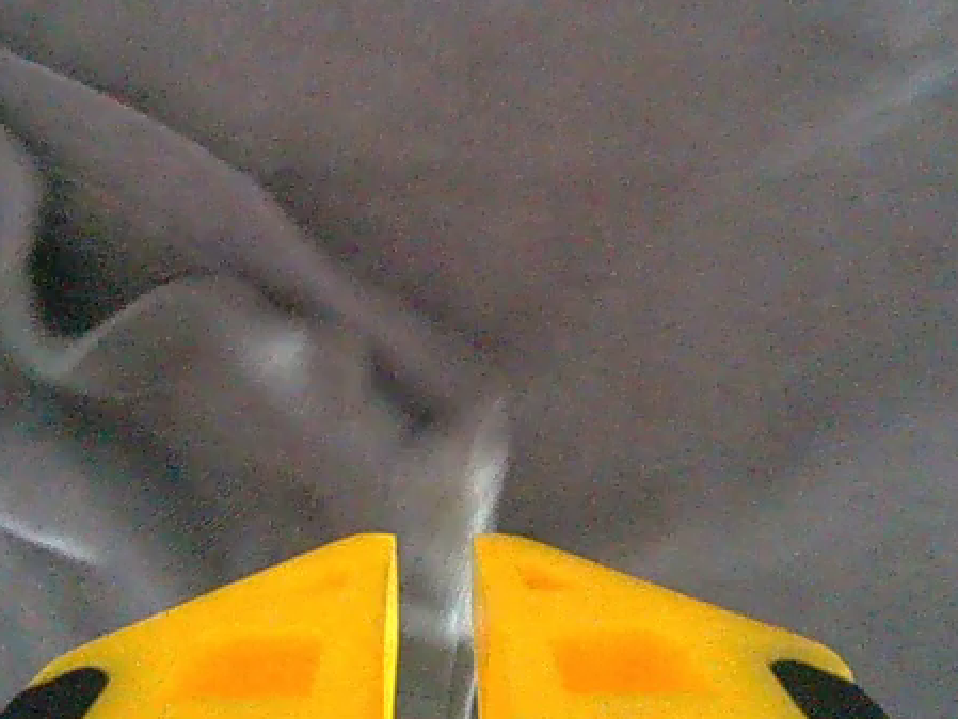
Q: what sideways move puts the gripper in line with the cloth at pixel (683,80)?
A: Probably 0.036m right.
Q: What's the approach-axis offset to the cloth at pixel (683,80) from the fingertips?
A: 0.051m ahead.
